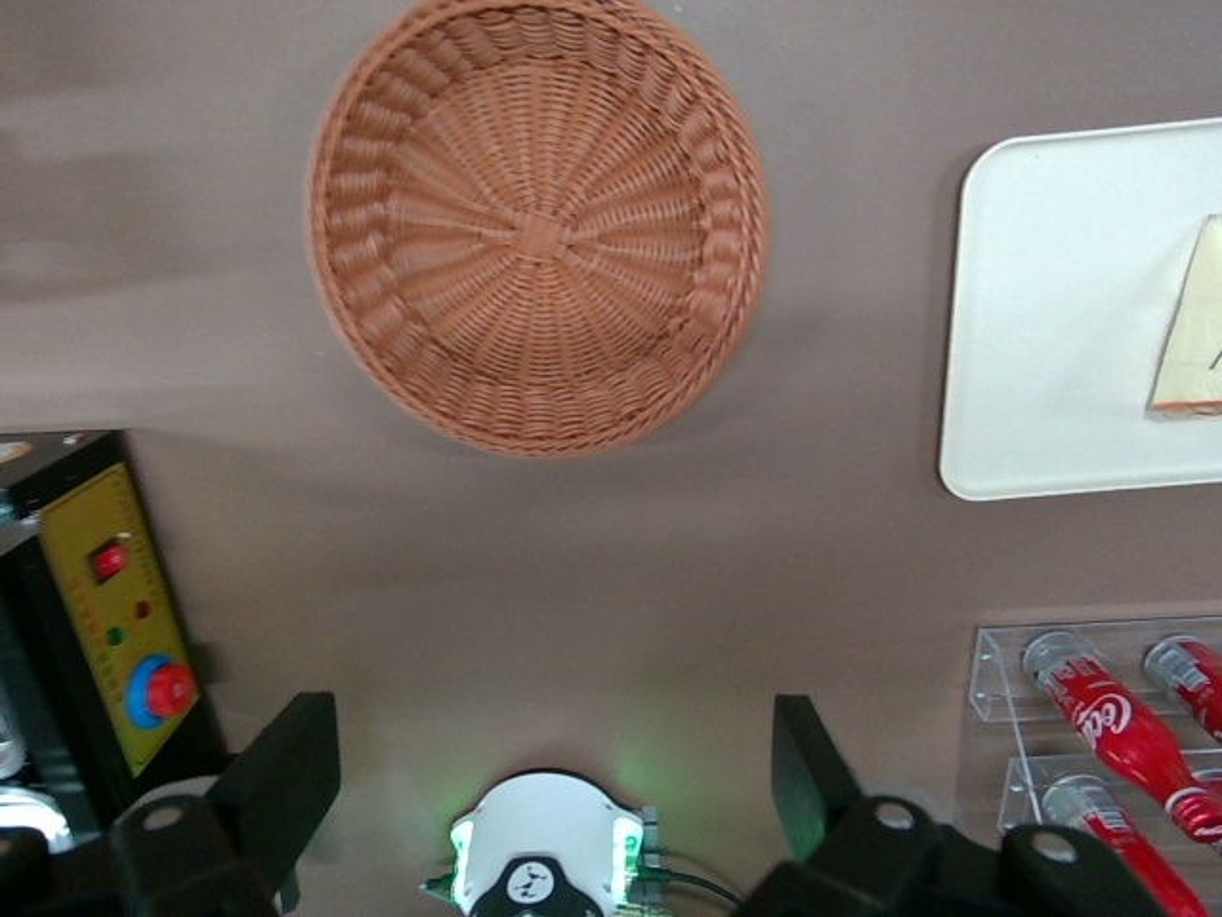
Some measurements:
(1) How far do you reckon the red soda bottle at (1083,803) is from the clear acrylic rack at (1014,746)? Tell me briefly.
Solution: Straight line: 3.1 inches.
